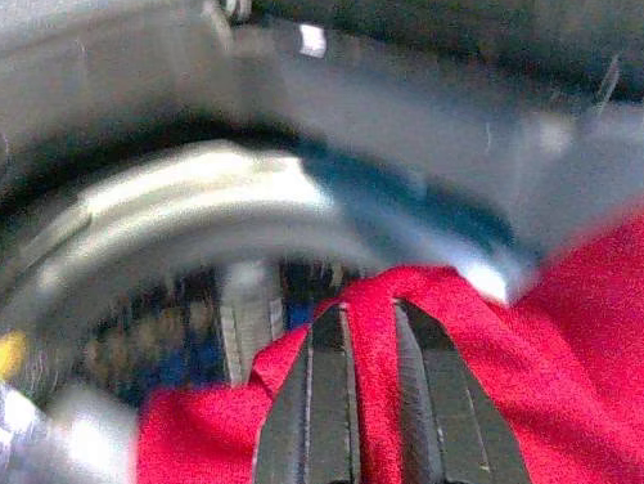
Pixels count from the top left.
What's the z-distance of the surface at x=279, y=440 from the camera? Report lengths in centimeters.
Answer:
7.2 centimeters
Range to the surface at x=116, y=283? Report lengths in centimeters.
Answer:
46.3 centimeters
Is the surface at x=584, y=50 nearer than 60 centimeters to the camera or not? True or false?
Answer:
true
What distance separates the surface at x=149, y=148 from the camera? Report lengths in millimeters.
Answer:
470 millimeters
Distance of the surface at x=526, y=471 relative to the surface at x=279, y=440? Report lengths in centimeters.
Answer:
3.3 centimeters
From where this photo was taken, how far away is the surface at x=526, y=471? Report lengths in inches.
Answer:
2.7 inches
